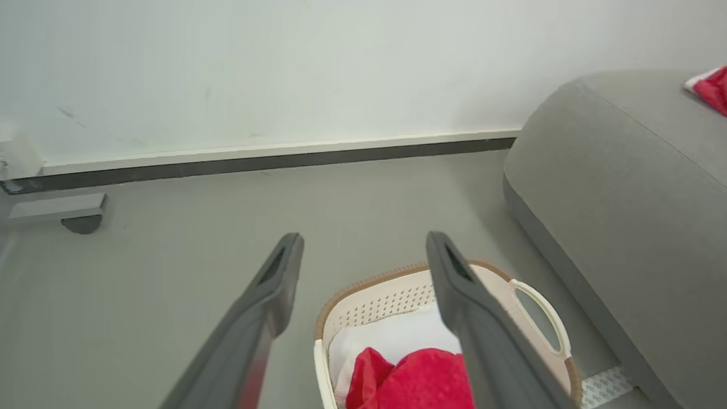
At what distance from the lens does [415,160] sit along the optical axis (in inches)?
34.21

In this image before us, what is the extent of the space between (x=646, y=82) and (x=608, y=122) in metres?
0.111

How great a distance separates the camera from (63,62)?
1.699ft

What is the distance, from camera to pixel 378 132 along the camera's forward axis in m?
0.800

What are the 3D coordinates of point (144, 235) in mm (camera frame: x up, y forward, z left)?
(-64, 613, 455)

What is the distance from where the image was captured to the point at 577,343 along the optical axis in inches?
21.18

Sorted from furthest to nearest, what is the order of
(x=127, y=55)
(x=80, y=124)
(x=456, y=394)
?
(x=80, y=124) > (x=127, y=55) > (x=456, y=394)

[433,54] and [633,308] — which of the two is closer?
[633,308]

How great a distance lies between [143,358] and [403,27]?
76.0 centimetres

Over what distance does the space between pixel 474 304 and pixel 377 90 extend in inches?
27.58

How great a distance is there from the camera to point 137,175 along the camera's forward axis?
0.701 m

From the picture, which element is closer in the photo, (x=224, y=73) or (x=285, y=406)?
(x=285, y=406)

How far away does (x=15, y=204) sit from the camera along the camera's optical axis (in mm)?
540

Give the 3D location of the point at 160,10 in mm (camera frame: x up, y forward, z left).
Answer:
(331, 509, 345)

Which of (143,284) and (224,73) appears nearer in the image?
(143,284)

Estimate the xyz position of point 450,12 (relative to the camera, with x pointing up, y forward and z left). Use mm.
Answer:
(392, 632, -178)

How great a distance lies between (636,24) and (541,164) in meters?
0.537

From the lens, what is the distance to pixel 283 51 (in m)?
0.607

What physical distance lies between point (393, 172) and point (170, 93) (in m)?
0.533

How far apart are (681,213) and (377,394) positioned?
441 mm

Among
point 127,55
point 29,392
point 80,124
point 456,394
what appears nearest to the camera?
point 456,394

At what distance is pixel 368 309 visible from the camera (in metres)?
0.452

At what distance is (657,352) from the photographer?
1.329ft
